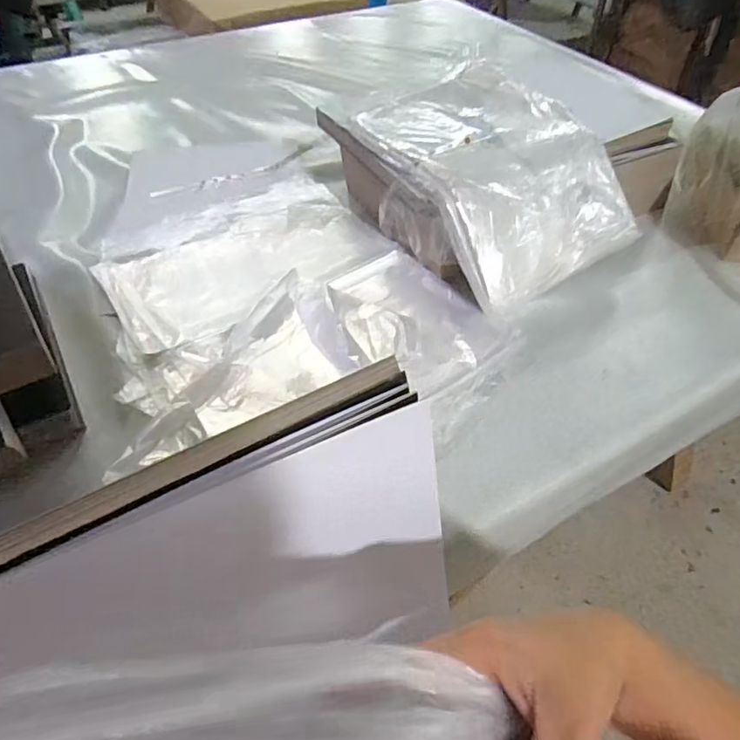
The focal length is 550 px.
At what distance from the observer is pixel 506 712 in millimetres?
226

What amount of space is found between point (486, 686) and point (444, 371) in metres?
0.343

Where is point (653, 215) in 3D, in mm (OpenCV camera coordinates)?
(388, -211, 743)

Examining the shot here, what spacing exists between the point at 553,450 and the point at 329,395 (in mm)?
257

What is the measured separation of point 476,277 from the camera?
57.8 centimetres

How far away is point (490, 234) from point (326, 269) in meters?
0.204

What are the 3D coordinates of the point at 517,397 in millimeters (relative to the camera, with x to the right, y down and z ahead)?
(144, 27, 530)

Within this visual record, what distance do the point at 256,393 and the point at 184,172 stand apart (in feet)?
1.548

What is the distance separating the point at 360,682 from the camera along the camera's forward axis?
20.9cm

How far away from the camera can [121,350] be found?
1.887 ft

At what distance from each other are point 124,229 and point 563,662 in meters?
0.706

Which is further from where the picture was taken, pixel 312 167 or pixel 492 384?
pixel 312 167

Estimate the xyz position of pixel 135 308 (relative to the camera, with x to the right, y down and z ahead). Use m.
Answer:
(-0.258, -0.068, 0.617)

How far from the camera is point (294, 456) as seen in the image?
28.7cm

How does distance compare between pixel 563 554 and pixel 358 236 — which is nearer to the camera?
pixel 358 236

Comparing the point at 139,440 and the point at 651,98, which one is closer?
the point at 139,440

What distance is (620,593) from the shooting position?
3.747ft

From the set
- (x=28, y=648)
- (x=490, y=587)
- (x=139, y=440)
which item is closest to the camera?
(x=28, y=648)

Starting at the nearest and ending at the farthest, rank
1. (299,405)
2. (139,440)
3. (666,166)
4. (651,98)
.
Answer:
(299,405)
(139,440)
(666,166)
(651,98)

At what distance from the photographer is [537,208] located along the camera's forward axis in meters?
0.585

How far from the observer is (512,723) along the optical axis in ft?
0.738

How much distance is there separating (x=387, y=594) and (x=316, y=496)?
108 mm

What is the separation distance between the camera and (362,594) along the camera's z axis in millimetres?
351
